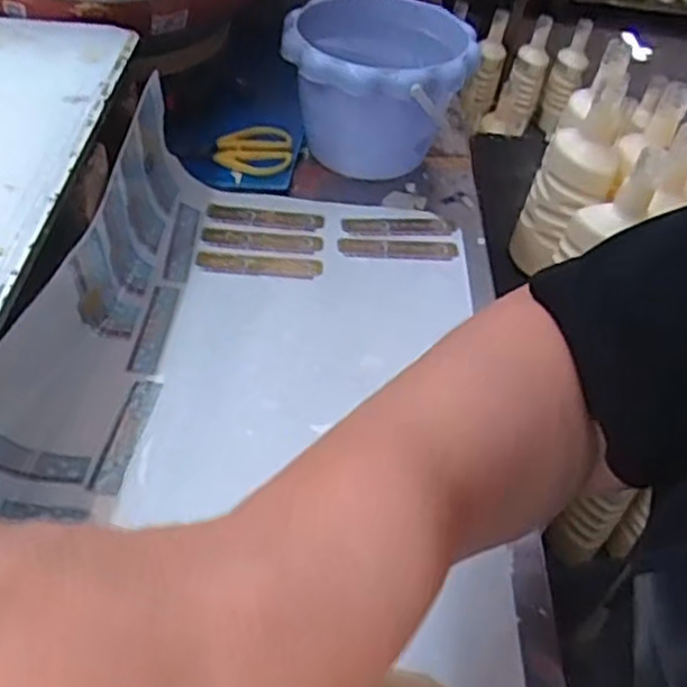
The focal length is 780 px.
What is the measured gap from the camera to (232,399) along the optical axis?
48.8 centimetres

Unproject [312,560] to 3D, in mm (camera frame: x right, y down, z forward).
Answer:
(-7, 51, 186)

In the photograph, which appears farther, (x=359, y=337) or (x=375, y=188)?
(x=375, y=188)

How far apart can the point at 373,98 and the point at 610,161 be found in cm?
44.2

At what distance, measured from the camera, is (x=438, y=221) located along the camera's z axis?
64.5 centimetres

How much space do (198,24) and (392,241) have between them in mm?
229

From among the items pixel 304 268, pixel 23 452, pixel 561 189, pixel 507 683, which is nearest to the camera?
pixel 507 683

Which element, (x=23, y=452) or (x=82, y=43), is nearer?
(x=23, y=452)

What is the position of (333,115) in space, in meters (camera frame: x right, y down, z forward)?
(-0.008, -0.183, 0.619)

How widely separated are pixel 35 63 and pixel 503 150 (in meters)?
0.970

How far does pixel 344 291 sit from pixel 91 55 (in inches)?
9.25

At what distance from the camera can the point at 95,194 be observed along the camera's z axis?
0.454m

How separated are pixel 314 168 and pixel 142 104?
0.632 ft

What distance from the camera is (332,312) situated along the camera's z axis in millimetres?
558

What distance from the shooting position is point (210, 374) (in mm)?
499

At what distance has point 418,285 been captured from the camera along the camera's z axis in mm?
586

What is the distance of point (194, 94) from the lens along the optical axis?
68.5 cm

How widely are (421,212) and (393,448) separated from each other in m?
0.449

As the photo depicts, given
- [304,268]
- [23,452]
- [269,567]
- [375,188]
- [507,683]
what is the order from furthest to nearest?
[375,188]
[304,268]
[23,452]
[507,683]
[269,567]

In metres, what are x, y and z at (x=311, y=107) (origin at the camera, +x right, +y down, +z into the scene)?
(-0.026, -0.193, 0.630)

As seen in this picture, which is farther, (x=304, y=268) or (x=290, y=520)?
(x=304, y=268)

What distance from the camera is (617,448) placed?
12.50 inches

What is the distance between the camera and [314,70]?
1.927 ft
